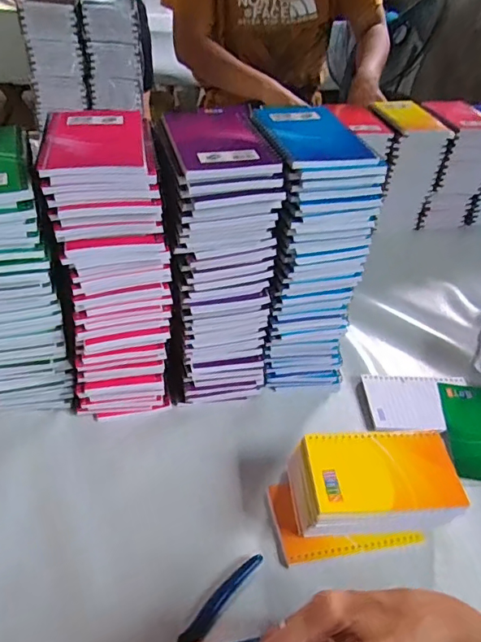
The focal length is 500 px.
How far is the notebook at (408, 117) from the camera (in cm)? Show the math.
Opposite edges: (369, 106), (448, 129)
Actual size ≈ 13.6 cm
Apparent size = √((448 − 369)² + (129 − 106)²) = 82 px
Distance = focal length × actual size / apparent size = 500 × 13.6 / 82 = 82.9 cm
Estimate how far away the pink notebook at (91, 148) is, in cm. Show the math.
Opposite edges: (39, 147), (143, 136)
Actual size ≈ 9.0 cm
Apparent size = √((143 − 39)² + (147 − 136)²) = 105 px
Distance = focal length × actual size / apparent size = 500 × 9.0 / 105 = 42.9 cm
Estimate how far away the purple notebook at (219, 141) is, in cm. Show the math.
Opposite edges: (155, 127), (281, 171)
Actual size ≈ 11.9 cm
Apparent size = √((281 − 155)² + (171 − 127)²) = 133 px
Distance = focal length × actual size / apparent size = 500 × 11.9 / 133 = 44.7 cm
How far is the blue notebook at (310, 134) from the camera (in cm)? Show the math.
Opposite edges: (252, 112), (383, 162)
Actual size ≈ 13.2 cm
Apparent size = √((383 − 252)² + (162 − 112)²) = 140 px
Distance = focal length × actual size / apparent size = 500 × 13.2 / 140 = 47.1 cm
